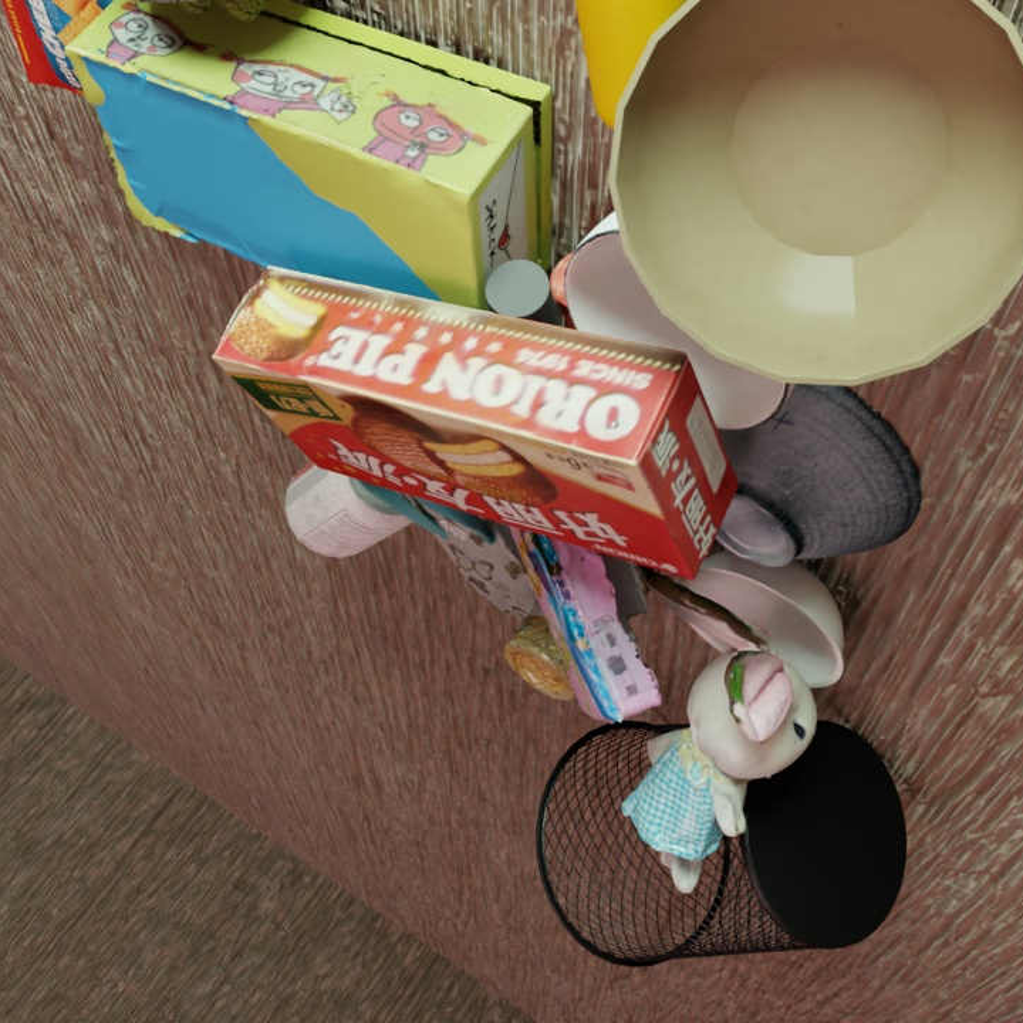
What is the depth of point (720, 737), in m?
0.713
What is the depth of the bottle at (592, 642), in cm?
84.8
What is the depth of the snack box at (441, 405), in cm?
62.8
